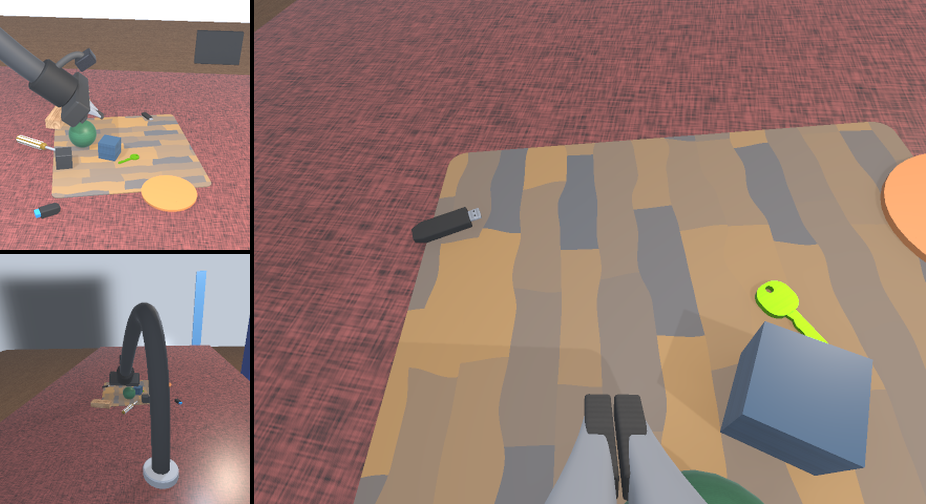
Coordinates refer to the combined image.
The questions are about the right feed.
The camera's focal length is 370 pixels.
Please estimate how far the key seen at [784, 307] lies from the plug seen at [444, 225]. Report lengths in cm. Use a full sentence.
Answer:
Measured in 3D, the distance from the key seen at [784, 307] to the plug seen at [444, 225] is 19.2 centimetres.
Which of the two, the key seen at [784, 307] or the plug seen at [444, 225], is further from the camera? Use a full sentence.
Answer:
Comparing how far the key seen at [784, 307] and the plug seen at [444, 225] are from the camera, the farther is the plug.
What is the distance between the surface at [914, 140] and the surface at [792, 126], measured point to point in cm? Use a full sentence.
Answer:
As the crow flies, the surface at [914, 140] to the surface at [792, 126] is 7.3 centimetres.
